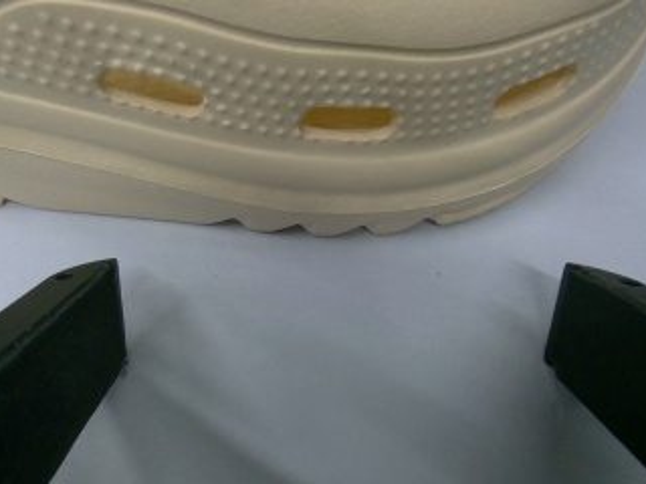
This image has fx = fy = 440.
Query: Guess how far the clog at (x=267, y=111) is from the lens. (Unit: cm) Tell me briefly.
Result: The range from the camera to the clog at (x=267, y=111) is 8.7 centimeters.
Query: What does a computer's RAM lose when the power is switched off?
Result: The data stored in it.
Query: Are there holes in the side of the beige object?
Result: Yes, there are three slot-shaped holes in its side.
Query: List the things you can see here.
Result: A beige clog, a pale surface and two dark gripper fingers.
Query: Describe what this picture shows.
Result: A close view of the side of a beige clog on a pale, plain surface, with two dark gripper fingers reaching in from the lower corners.
